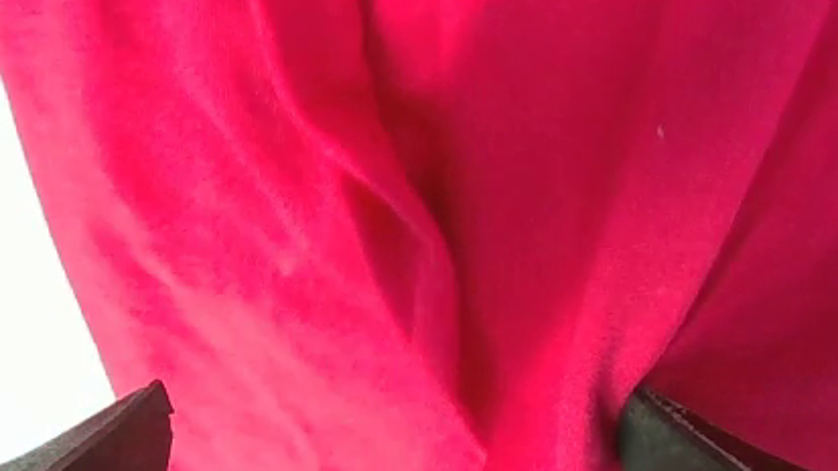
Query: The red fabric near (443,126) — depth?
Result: Somewhere near 13.5 cm.
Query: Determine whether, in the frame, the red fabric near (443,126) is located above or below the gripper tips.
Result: In the frame, the red fabric near (443,126) is above the gripper tips.
